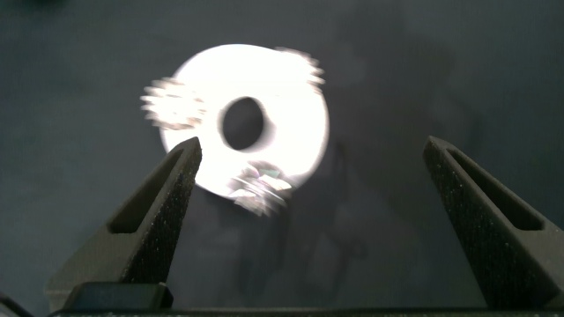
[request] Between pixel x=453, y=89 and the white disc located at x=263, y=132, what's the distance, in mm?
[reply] Around 187 mm.
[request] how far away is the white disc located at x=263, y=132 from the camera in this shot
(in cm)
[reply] Around 26.5 cm.
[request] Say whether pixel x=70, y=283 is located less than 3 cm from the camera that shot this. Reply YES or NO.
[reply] NO.
